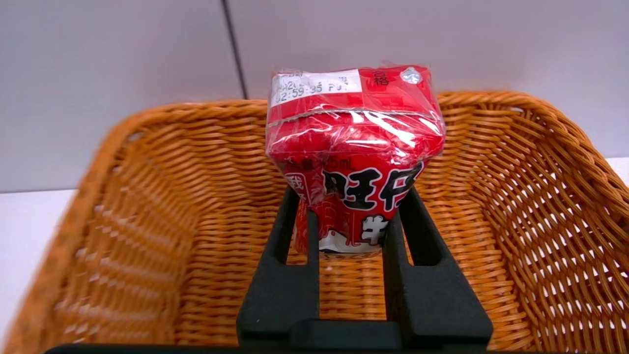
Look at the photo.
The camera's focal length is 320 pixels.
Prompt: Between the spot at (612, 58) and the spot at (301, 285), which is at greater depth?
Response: The spot at (612, 58)

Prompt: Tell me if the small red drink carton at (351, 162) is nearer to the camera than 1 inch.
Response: Nope

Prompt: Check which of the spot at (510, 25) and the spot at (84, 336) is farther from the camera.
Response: The spot at (510, 25)

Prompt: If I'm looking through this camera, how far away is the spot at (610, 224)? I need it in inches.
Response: ~6.6 inches

